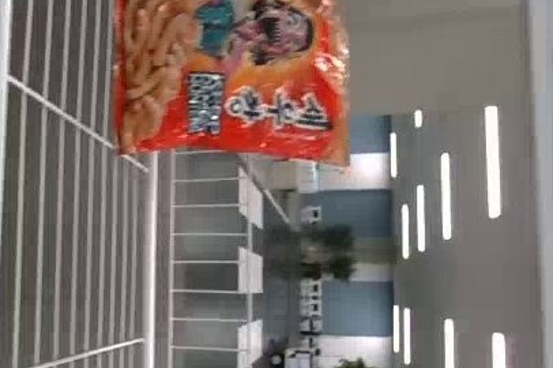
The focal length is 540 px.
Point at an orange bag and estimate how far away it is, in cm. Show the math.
Position in the image: (232, 62)
Opposite edges: (116, 49), (347, 62)
Size in pixels = sqrt((347 - 116)**2 + (62 - 49)**2) = 231 px
Real size ~ 19.9 cm
Depth = focal length * real size / size in pixels = 540 * 19.9 / 231 = 46.5 cm
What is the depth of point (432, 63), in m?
1.756
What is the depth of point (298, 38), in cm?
45.4
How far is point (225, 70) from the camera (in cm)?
44.9
